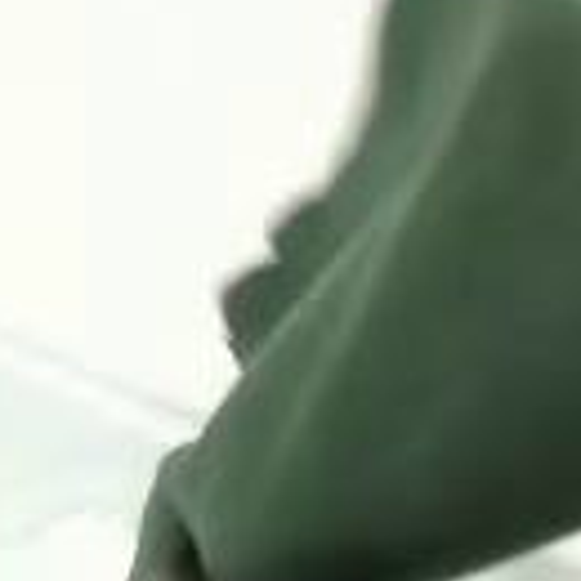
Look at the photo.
Please tell me the depth of point (355, 15) as seen from the camera. In meters, please. Leave out the unit.
0.438

Distance of point (91, 493) relative to point (355, 15)? In meters, please. Leave out the unit.
0.279

Let me know the depth of point (73, 2). In meters, please. Leave out the unit.
0.561

Please give distance of point (377, 11) from point (221, 42). In meters, please. Leave out the unit.
0.092

